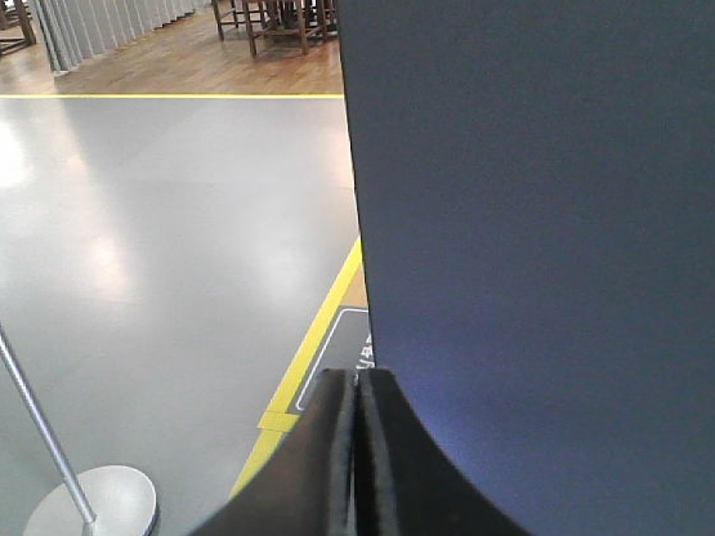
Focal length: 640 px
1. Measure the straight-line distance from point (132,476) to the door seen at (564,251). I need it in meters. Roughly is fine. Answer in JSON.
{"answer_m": 1.33}
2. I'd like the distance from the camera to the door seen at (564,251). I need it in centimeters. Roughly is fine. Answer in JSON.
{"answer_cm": 45}
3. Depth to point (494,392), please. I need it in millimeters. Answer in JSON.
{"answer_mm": 538}
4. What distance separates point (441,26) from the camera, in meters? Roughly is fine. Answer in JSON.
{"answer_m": 0.39}
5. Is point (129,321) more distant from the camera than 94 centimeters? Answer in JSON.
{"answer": true}
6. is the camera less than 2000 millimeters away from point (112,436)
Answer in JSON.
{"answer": true}
